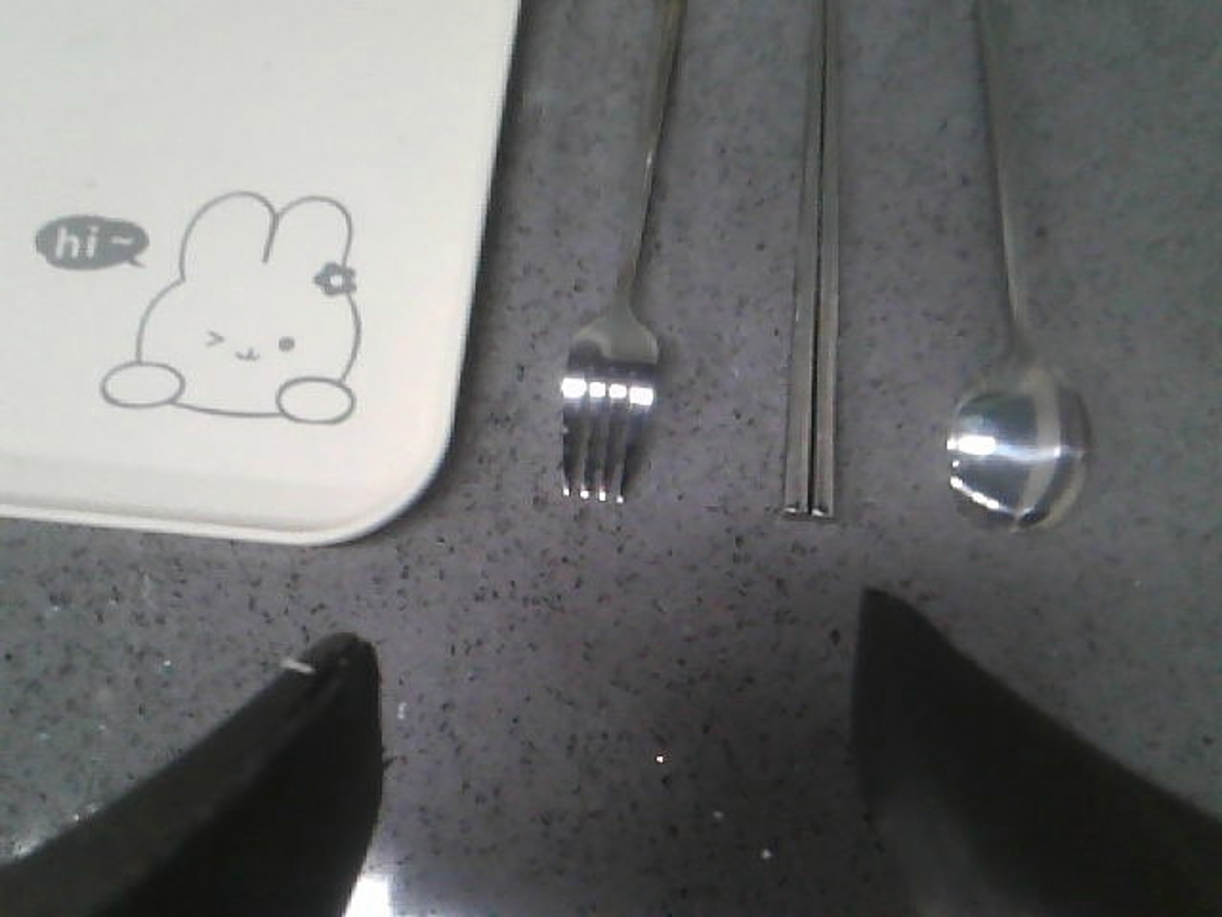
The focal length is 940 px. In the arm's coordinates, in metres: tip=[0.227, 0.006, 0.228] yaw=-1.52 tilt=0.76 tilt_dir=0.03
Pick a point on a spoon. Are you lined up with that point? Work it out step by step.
Spoon: pixel (1020, 430)
Where the gripper would land if lowered vertically: (619, 762)
Offset right in the picture ≈ 0.109 m
Offset up in the picture ≈ 0.084 m
Picture right, in the arm's axes = (cos(yaw), sin(yaw)) = (cos(-1.52), sin(-1.52)) = (0.051, -0.999)
Picture up, in the arm's axes = (-sin(yaw), cos(yaw)) = (0.999, 0.051)
Move = offset right * picture right + offset up * picture up = 0.109 * (0.051, -0.999) + 0.084 * (0.999, 0.051) = (0.089, -0.105) m
New position = tip + move = (0.227, 0.006) + (0.089, -0.105) = (0.316, -0.099) m
Length of the move = sqrt(0.089^2 + (-0.105)^2) = 0.138 m
Lined up (within 0.02 m)? 0.138 >= 0.02, so no
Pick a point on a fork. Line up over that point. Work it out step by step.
Fork: pixel (608, 381)
Where the gripper would land if lowered vertically: (619, 762)
Offset right in the picture ≈ -0.001 m
Offset up in the picture ≈ 0.097 m
Picture right, in the arm's axes = (cos(yaw), sin(yaw)) = (cos(-1.52), sin(-1.52)) = (0.051, -0.999)
Picture up, in the arm's axes = (-sin(yaw), cos(yaw)) = (0.999, 0.051)
Move = offset right * picture right + offset up * picture up = -0.001 * (0.051, -0.999) + 0.097 * (0.999, 0.051) = (0.097, 0.006) m
New position = tip + move = (0.227, 0.006) + (0.097, 0.006) = (0.324, 0.012) m
Length of the move = sqrt(0.097^2 + 0.006^2) = 0.097 m
Lined up before the move (within 0.02 m)? 0.097 >= 0.02, so no
